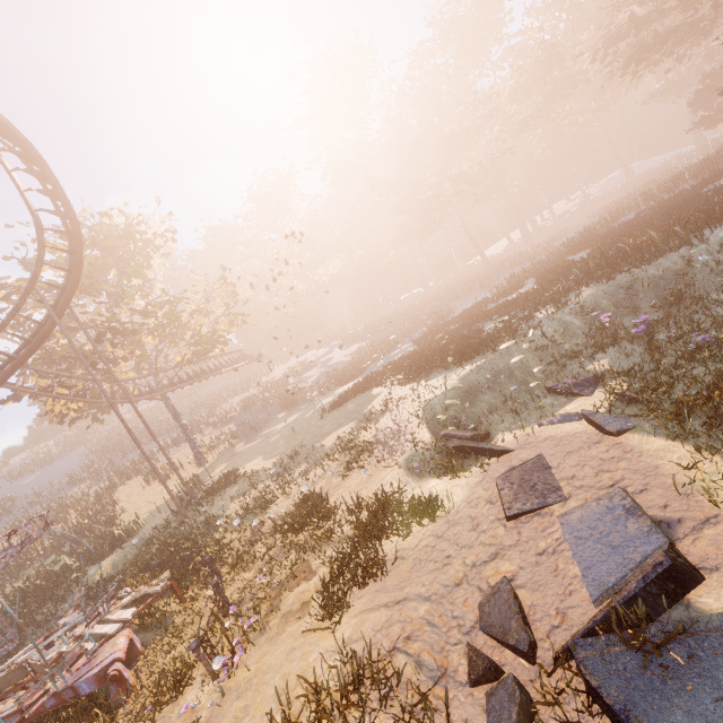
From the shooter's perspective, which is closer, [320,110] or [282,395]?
[282,395]

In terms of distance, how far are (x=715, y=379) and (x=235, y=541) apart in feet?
43.3

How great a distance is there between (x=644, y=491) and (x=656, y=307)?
8850 mm

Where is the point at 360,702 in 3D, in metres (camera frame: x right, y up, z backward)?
(-0.01, -4.03, -4.28)

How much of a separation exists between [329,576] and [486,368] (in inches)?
315

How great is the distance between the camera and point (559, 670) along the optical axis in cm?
390

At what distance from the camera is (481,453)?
8.74m

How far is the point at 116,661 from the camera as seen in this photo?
7461 mm

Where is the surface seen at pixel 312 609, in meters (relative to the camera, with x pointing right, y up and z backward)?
(-0.91, -4.58, -6.68)

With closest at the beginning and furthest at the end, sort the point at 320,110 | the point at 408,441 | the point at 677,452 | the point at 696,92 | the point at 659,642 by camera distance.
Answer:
1. the point at 659,642
2. the point at 677,452
3. the point at 408,441
4. the point at 696,92
5. the point at 320,110

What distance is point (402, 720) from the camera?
158 inches

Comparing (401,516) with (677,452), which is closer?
(677,452)

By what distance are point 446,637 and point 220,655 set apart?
403 centimetres

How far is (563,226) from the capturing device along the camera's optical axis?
209 ft

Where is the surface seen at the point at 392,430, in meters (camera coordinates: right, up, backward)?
(1.04, -2.34, -12.16)

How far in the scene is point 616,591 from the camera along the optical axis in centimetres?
429

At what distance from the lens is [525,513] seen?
6305mm

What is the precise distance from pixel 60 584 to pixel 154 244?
23203 millimetres

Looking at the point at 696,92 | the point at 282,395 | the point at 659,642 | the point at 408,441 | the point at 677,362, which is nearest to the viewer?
the point at 659,642

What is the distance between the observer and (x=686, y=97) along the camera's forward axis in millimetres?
49594

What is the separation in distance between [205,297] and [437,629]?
93.1ft

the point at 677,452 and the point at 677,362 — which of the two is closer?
the point at 677,452

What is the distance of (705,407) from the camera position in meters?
6.07
